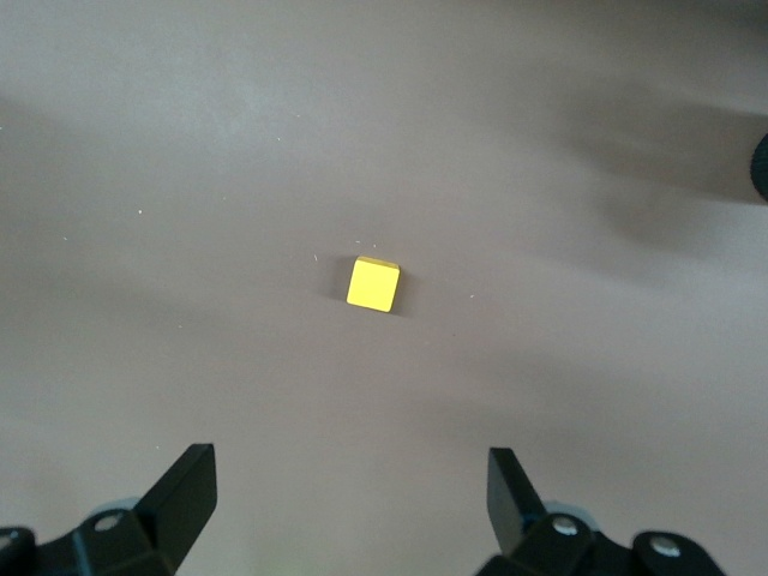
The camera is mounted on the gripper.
Aiming the tool tip at the yellow block at x=375, y=276 without moving forward requires 0 centimeters right and 3 centimeters up.
In this image, the depth of the yellow block at x=375, y=276 is roughly 51 centimeters.
